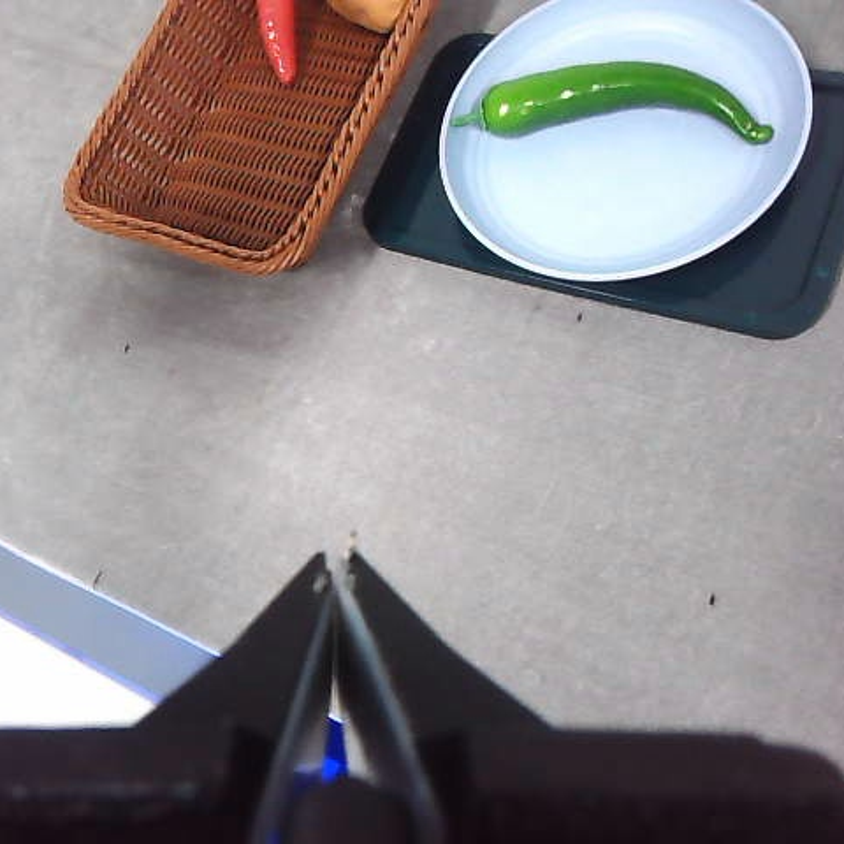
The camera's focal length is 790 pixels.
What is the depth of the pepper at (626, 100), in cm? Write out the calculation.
Real size ~ 14.3 cm
Opposite edges: (483, 95), (741, 104)
Apparent size = sqrt((741 - 483)**2 + (104 - 95)**2) = 258 px
Distance = focal length * real size / apparent size = 790 * 14.3 / 258 = 43.8 cm
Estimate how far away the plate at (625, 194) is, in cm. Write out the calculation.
Real size ~ 19.8 cm
Opposite edges: (440, 140), (806, 140)
Apparent size = 806 - 440 = 366 px
Distance = focal length * real size / apparent size = 790 * 19.8 / 366 = 42.7 cm
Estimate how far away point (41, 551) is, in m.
0.515
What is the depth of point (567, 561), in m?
0.408
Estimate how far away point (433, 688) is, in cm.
8.6
